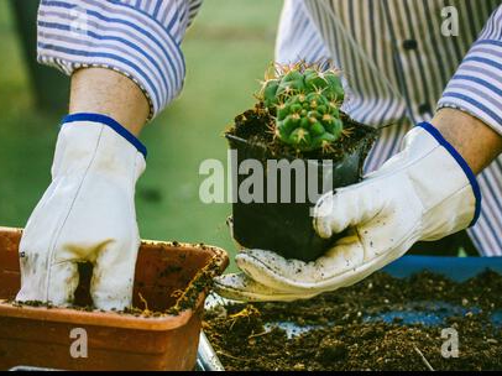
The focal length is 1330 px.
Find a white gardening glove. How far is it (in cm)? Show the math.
Pixel: (371, 222)
Edges: (233, 298), (467, 167)
Span in pixels = √((467 − 233)² + (298 − 167)²) = 268 px
Real span ≈ 23.0 cm
Distance from the camera = focal length × real span ÷ span in pixels = 1330 × 23.0 ÷ 268 = 114.1 cm
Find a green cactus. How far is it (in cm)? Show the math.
Pixel: (304, 105)
Edges: (283, 67), (327, 149)
Span in pixels = √((327 − 283)² + (149 − 67)²) = 93 px
Real span ≈ 7.6 cm
Distance from the camera = focal length × real span ÷ span in pixels = 1330 × 7.6 ÷ 93 = 108.7 cm
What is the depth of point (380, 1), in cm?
138.1
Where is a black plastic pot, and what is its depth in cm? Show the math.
Pixel: (293, 213)
Edges: (239, 243), (370, 126)
Span in pixels = √((370 − 239)² + (243 − 126)²) = 176 px
Real span ≈ 14.8 cm
Distance from the camera = focal length × real span ÷ span in pixels = 1330 × 14.8 ÷ 176 = 111.8 cm
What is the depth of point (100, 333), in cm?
105.9
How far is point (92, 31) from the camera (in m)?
1.217
